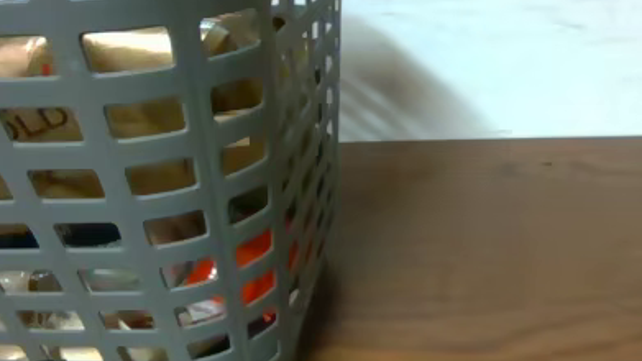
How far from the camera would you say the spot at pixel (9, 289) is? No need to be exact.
about 24 cm

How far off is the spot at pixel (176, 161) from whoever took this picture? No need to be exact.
about 20 cm

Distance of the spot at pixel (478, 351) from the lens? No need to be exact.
about 32 cm

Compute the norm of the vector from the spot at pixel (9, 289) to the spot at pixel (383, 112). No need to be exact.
about 45 cm

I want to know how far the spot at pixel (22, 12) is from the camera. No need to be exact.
about 17 cm

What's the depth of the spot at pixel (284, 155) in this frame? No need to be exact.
about 24 cm

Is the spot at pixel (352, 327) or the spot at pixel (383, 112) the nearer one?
the spot at pixel (352, 327)

